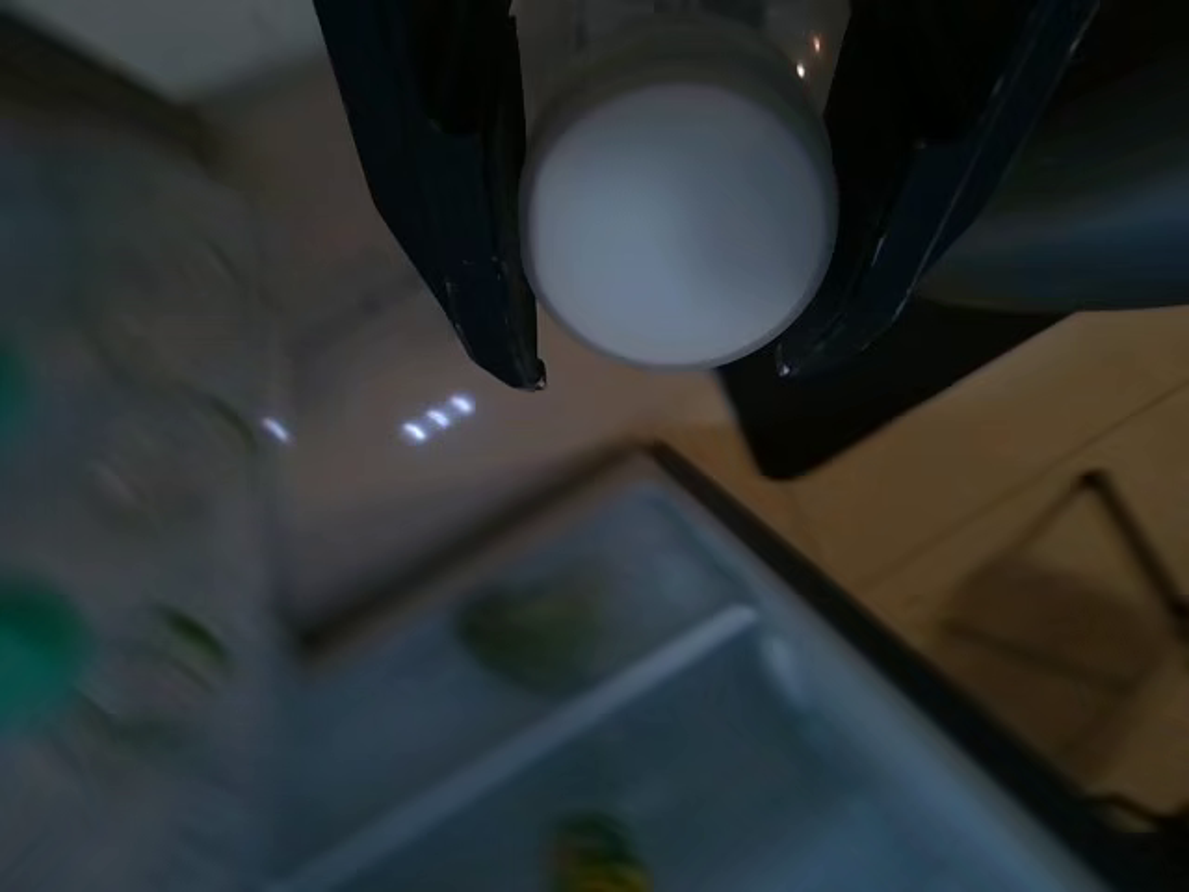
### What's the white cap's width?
Looks like 0.032 metres.

